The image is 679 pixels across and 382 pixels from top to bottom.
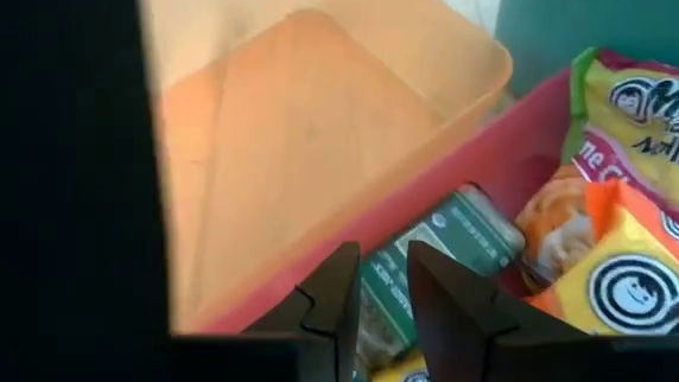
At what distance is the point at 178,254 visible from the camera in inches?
8.33

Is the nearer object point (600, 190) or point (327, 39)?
point (600, 190)

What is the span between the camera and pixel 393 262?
16.0 cm

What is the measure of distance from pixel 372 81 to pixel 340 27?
5.4 cm

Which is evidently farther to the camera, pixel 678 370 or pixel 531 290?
pixel 531 290

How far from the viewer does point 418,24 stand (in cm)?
22.3

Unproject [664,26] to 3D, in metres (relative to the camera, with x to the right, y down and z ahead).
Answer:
(0.125, -0.063, 0.144)

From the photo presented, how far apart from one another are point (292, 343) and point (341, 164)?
198 millimetres

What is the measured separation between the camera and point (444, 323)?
0.246 feet

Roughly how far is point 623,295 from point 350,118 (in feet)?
0.562

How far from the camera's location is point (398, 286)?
15.6 cm

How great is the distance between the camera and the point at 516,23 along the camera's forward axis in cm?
20.6

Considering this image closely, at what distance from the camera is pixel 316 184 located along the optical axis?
22.6 centimetres

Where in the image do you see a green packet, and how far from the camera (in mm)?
[449, 241], 161 mm

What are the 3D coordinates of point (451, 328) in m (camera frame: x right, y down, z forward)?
(0.021, 0.026, 0.072)

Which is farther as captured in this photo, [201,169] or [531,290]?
[201,169]

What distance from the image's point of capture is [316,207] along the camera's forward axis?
21.9 cm

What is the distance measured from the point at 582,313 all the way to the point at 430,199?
80 mm
